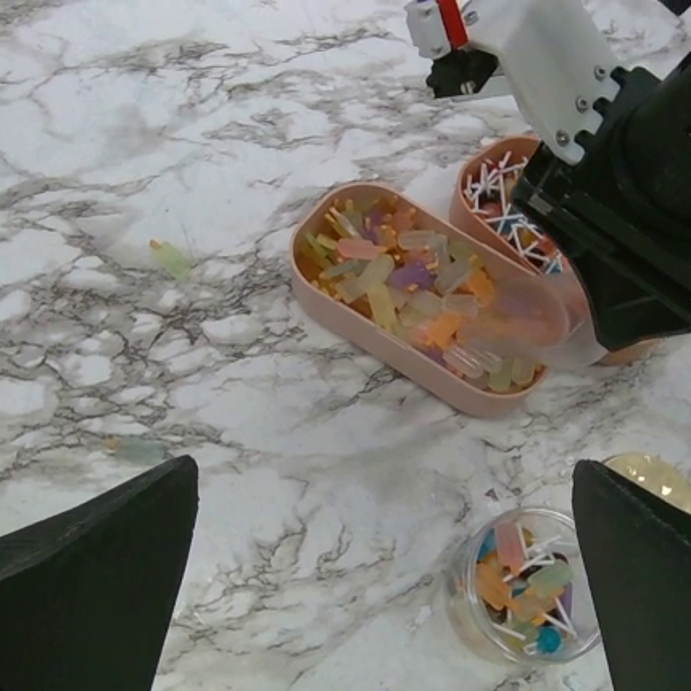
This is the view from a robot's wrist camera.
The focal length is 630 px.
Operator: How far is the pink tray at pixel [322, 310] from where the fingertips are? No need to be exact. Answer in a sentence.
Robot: Right now, the pink tray at pixel [322, 310] is 283 mm from the gripper tips.
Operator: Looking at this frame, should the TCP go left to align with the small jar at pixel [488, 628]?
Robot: no
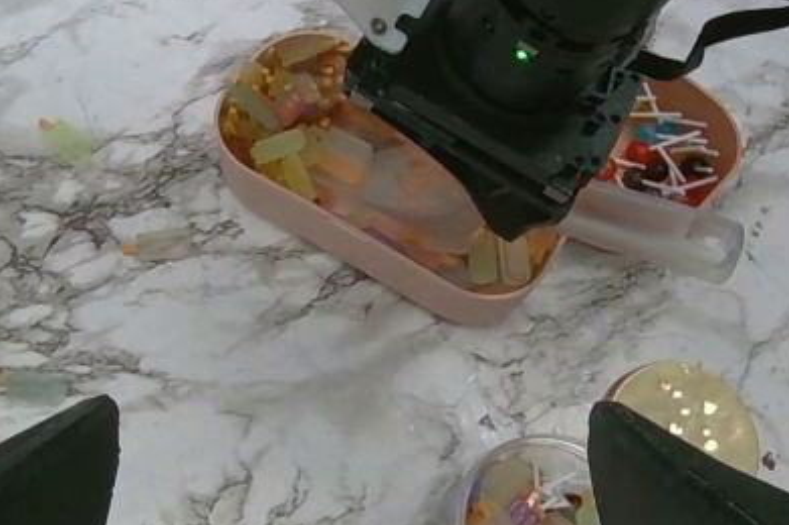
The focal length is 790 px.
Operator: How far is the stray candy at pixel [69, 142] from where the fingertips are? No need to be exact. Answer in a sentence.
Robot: Right now, the stray candy at pixel [69, 142] is 350 mm from the gripper tips.
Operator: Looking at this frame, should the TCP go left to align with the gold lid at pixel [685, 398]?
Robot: no
